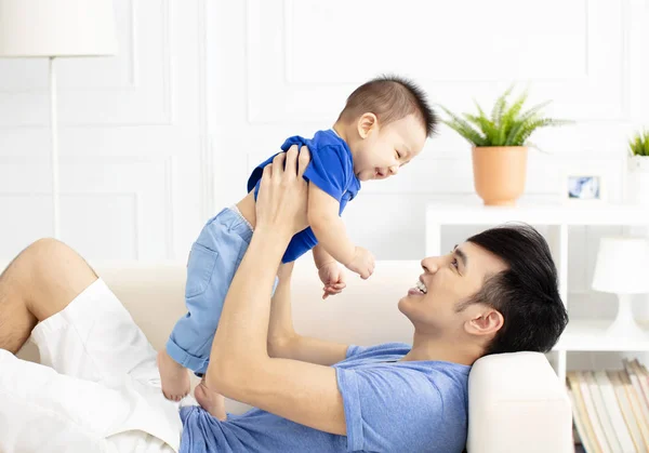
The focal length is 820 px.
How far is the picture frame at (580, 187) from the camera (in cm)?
303.9
